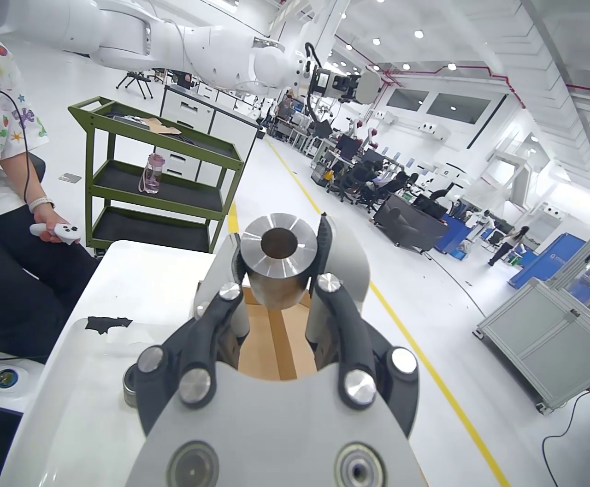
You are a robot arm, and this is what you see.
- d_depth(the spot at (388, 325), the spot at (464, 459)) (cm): 65
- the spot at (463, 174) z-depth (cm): 270
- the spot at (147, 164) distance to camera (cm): 110
